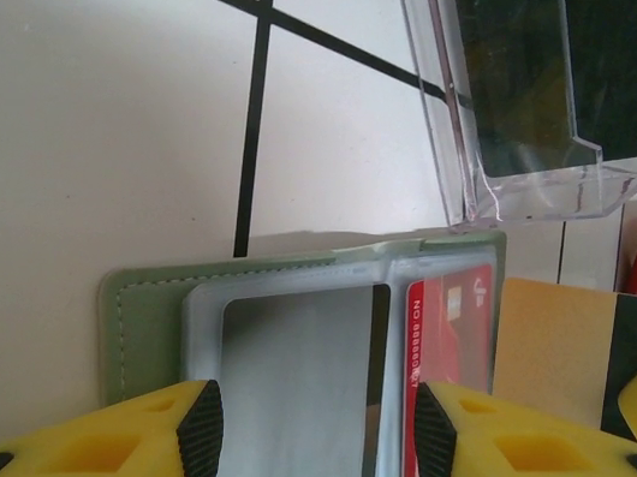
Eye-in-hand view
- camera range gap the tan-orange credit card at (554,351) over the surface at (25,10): 9 cm
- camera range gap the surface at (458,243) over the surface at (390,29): 3 cm
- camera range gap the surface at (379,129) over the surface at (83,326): 5 cm
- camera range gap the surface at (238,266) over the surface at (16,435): 3 cm
